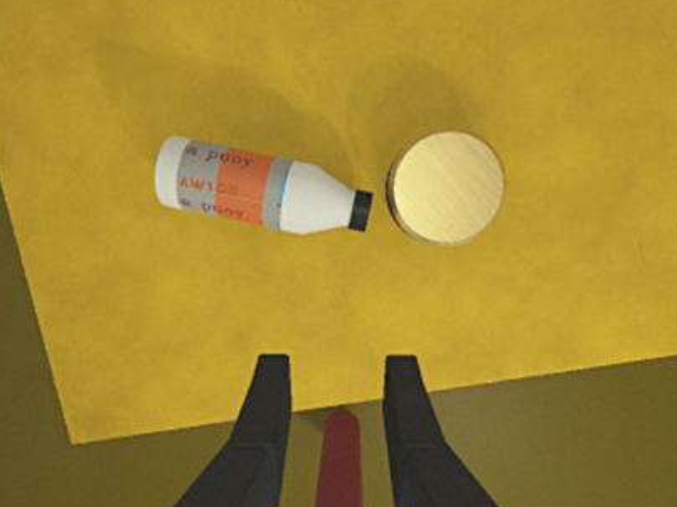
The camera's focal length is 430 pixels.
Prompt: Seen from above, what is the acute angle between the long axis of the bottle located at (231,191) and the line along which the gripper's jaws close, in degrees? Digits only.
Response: 11

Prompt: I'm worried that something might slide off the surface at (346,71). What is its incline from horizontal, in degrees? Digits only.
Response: 0

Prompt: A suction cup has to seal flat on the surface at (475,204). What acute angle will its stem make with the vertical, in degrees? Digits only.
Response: 0

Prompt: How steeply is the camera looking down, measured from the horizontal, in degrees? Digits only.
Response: 84

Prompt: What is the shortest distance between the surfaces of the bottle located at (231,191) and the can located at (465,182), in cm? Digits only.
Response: 1.0

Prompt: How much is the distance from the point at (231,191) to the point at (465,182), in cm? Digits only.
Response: 16.5

